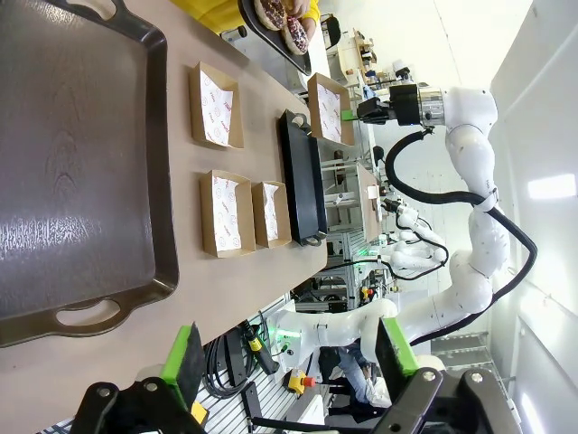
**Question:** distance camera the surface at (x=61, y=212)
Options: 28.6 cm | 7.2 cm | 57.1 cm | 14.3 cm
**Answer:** 28.6 cm

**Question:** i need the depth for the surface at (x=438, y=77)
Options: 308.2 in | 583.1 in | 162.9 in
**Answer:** 162.9 in

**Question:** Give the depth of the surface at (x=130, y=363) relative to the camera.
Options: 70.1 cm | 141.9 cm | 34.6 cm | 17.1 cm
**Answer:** 34.6 cm

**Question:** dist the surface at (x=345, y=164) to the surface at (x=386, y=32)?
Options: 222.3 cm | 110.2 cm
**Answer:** 222.3 cm

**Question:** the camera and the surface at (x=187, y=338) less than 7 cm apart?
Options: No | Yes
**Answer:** No

